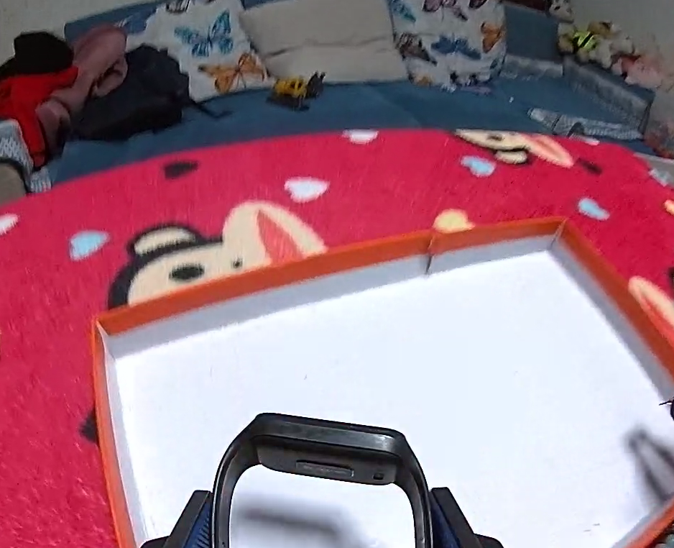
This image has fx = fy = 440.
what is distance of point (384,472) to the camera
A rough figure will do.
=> Roughly 11 cm.
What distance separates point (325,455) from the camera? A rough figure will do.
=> Roughly 11 cm.
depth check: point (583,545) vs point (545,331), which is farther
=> Point (545,331).
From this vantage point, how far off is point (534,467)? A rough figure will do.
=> Roughly 18 cm.
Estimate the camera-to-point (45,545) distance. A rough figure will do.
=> Roughly 13 cm.
